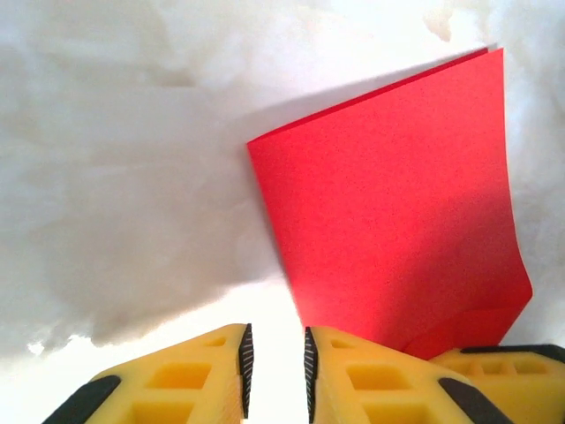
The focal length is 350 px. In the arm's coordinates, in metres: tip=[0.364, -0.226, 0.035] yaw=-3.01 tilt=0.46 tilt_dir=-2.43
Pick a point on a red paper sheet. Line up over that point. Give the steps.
Red paper sheet: pixel (385, 189)
Spot straight below the gripper: (255, 309)
Error right in the image ≈ 0.046 m
Error up in the image ≈ 0.037 m
Image right, in the arm's axes = (cos(yaw), sin(yaw)) = (cos(-3.01), sin(-3.01)) = (-0.991, -0.131)
Image up, in the arm's axes = (-sin(yaw), cos(yaw)) = (0.131, -0.991)
Move = error right · image right + error up · image up = 0.046 · (-0.991, -0.131) + 0.037 · (0.131, -0.991) = (-0.041, -0.043) m
Target = tip + move = (0.364, -0.226) + (-0.041, -0.043) = (0.323, -0.269) m
Distance to move = √((-0.041)² + (-0.043)²) = 0.059 m
Lined up already (within 0.02 m)? 0.059 ≥ 0.02, so no
